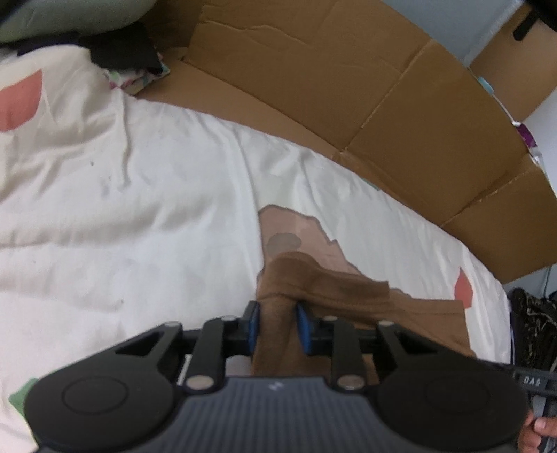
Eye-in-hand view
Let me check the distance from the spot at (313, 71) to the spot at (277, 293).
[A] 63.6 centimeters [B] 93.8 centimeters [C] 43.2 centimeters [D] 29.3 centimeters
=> D
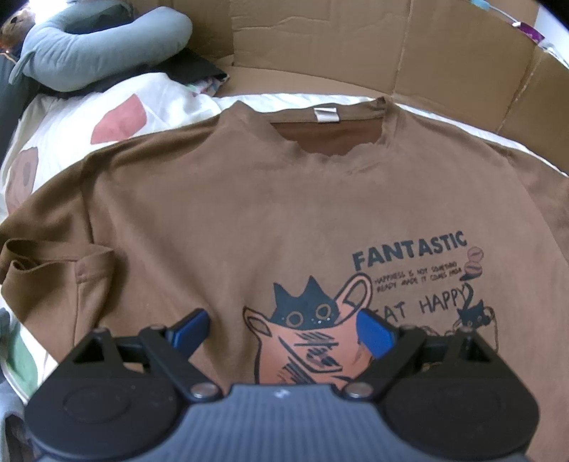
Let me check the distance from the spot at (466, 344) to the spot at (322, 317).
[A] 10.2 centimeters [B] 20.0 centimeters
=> A
